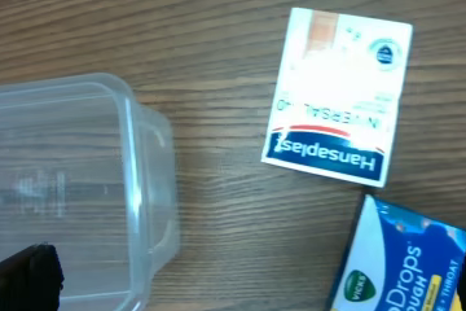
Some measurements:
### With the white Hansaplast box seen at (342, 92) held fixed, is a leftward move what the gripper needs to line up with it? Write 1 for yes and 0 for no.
0

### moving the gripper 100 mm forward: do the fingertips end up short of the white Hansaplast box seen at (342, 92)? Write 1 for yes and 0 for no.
1

